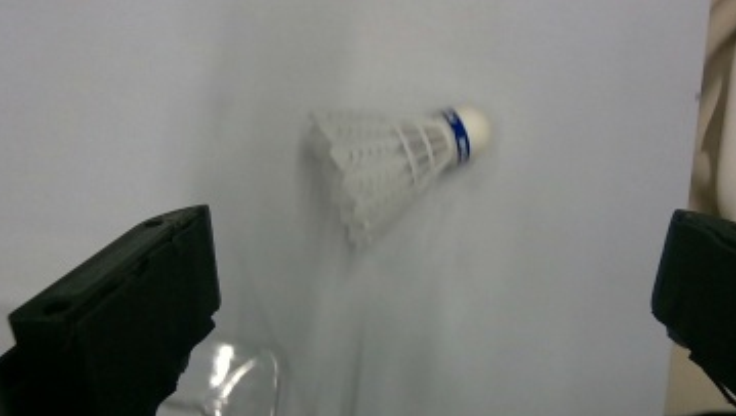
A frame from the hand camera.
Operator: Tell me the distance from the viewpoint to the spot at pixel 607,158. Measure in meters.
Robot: 0.214
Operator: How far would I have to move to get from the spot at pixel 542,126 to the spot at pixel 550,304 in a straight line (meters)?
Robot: 0.089
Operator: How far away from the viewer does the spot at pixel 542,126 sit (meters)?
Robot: 0.218
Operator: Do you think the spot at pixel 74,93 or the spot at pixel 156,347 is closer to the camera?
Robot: spot at pixel 156,347
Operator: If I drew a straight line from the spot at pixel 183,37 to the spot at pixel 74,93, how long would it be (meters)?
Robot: 0.065
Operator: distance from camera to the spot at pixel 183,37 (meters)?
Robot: 0.238
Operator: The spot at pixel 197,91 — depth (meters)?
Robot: 0.237
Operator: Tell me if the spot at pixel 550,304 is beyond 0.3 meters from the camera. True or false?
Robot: False.
